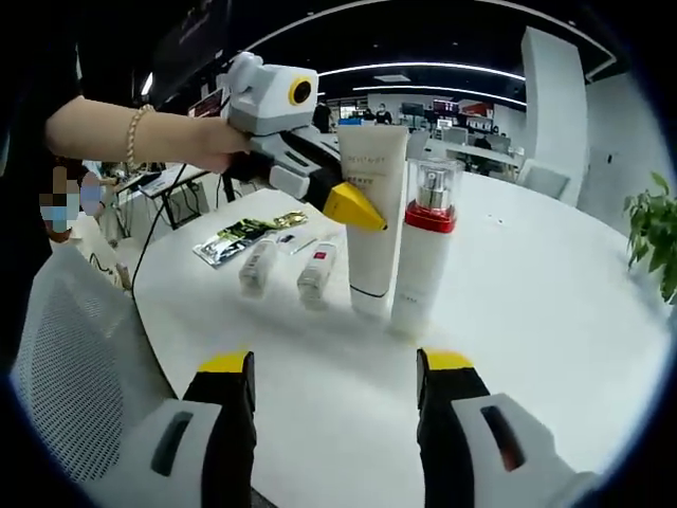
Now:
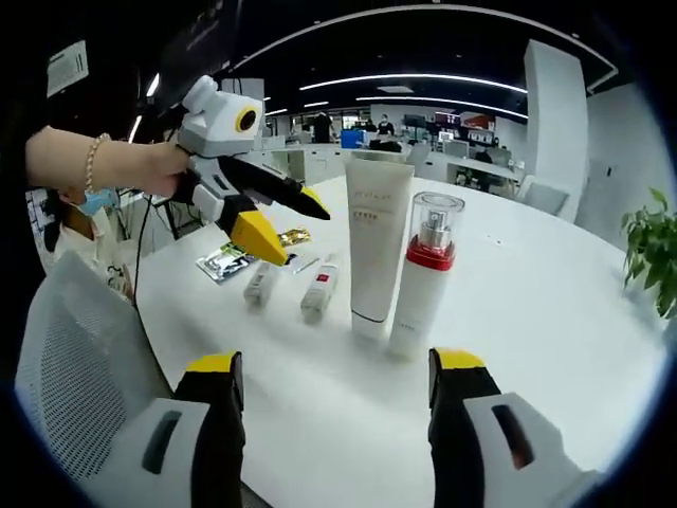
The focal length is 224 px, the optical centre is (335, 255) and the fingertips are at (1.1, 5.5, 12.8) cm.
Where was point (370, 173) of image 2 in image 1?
[363, 134]
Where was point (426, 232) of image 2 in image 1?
[425, 194]
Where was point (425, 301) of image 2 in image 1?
[427, 268]
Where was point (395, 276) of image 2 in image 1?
[393, 247]
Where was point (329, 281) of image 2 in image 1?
[326, 258]
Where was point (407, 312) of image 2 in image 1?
[409, 283]
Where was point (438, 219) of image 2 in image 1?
[436, 178]
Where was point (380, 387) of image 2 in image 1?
[382, 369]
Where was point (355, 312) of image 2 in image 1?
[354, 288]
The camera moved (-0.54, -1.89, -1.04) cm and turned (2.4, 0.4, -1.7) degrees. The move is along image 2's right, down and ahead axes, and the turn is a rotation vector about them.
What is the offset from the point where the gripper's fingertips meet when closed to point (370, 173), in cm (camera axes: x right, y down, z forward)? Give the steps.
Same point in image 1: (363, 134)
Lens distortion: too large to triangulate
Depth ≈ 17.0 cm
Right of the camera ≈ 2.9 cm
Down from the camera ≈ -6.6 cm
Offset = (right, down, depth) − fingertips = (2.9, -6.6, 17.0) − (1.1, 5.5, 12.8) = (1.8, -12.1, 4.2) cm
Between the fingers? no
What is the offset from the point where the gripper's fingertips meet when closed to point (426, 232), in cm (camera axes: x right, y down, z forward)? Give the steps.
Same point in image 1: (425, 194)
Lens distortion: too large to triangulate
Depth ≈ 15.7 cm
Right of the camera ≈ 6.9 cm
Down from the camera ≈ -1.7 cm
Offset = (right, down, depth) − fingertips = (6.9, -1.7, 15.7) − (1.1, 5.5, 12.8) = (5.8, -7.2, 2.9) cm
Between the fingers? no
